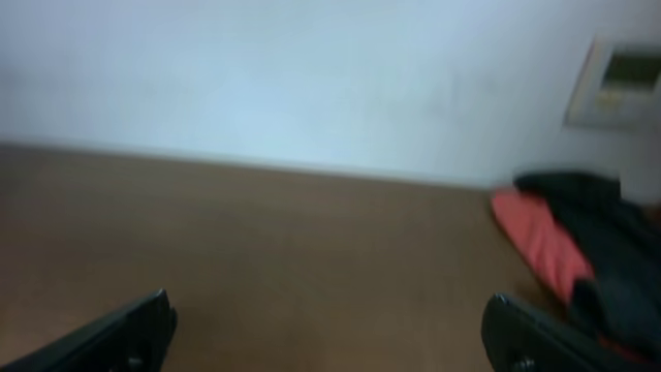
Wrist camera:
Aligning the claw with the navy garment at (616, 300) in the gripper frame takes 24.5 cm right and 13.6 cm down.
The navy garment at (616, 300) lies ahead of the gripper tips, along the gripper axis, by 14.7 cm.
